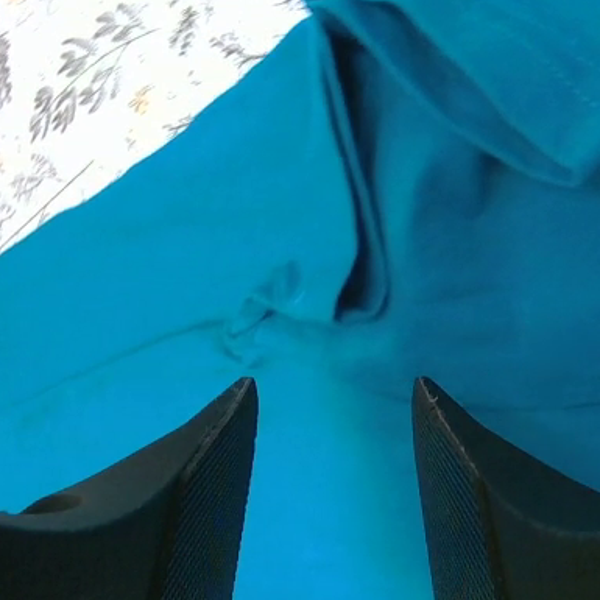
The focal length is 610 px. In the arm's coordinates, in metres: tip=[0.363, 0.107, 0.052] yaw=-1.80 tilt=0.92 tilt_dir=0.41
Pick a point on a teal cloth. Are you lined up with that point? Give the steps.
Teal cloth: at (599, 112)
Spot straight below the gripper: (400, 367)
Gap right in the image ≈ 0.053 m
Gap up in the image ≈ 0.064 m
Image right, in the arm's axes = (cos(yaw), sin(yaw)) = (cos(-1.80), sin(-1.80)) = (-0.227, -0.974)
Image up, in the arm's axes = (-sin(yaw), cos(yaw)) = (0.974, -0.227)
Move = gap right · image right + gap up · image up = 0.053 · (-0.227, -0.974) + 0.064 · (0.974, -0.227) = (0.050, -0.066) m
New position = tip + move = (0.363, 0.107) + (0.050, -0.066) = (0.413, 0.041) m
Distance to move = √(0.050² + (-0.066)²) = 0.083 m
Lined up (within 0.02 m)? 0.083 ≥ 0.02, so no
